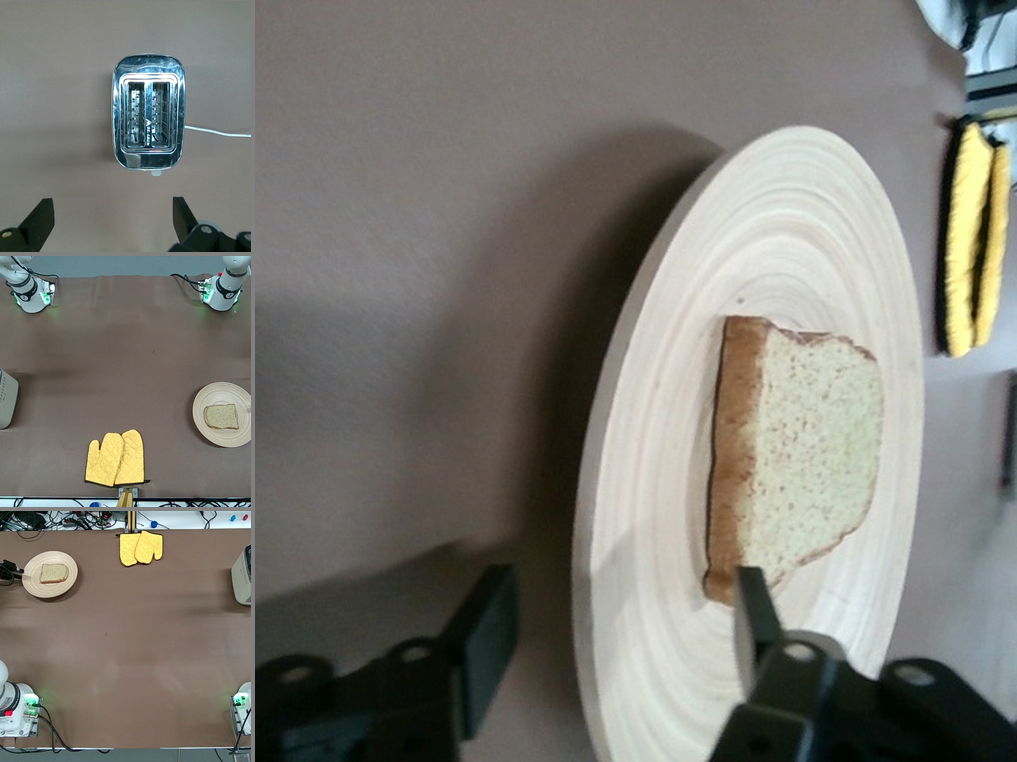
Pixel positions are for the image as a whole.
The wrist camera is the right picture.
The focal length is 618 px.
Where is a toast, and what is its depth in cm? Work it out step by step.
Location: (800, 462)
Opposite edges: (786, 578), (803, 332)
Size in the image = √((803 - 786)² + (578 - 332)²) = 247 px
Real size ≈ 11.1 cm
Depth = focal length · real size / size in the image = 618 · 11.1 / 247 = 27.8 cm
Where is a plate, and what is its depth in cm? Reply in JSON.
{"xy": [786, 238], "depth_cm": 26.9}
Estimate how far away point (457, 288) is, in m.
0.170
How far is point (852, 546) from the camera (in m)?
0.359
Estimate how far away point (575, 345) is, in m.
0.208
